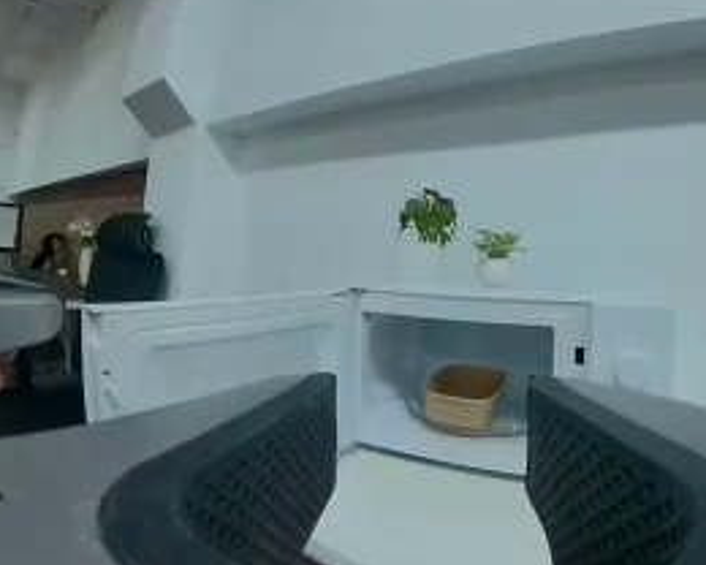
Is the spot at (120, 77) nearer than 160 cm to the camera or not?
no
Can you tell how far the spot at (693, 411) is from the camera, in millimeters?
74 mm
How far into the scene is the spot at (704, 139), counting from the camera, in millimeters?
595 mm
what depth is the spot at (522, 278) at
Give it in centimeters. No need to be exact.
87 cm
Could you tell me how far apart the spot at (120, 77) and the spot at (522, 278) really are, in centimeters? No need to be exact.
252 cm
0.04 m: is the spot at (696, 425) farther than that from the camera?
yes
